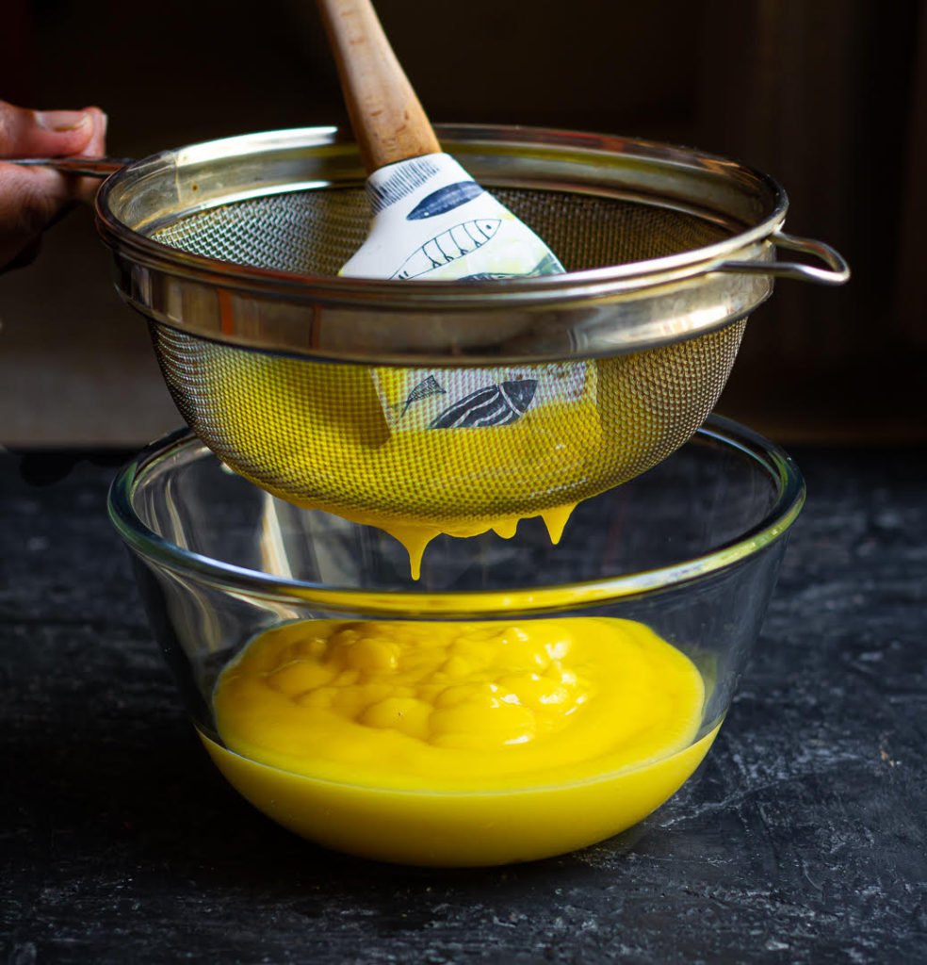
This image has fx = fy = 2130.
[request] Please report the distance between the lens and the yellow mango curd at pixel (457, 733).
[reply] The yellow mango curd at pixel (457, 733) sits about 60.8 centimeters away.
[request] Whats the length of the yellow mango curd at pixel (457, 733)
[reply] 14.9 centimeters or so.
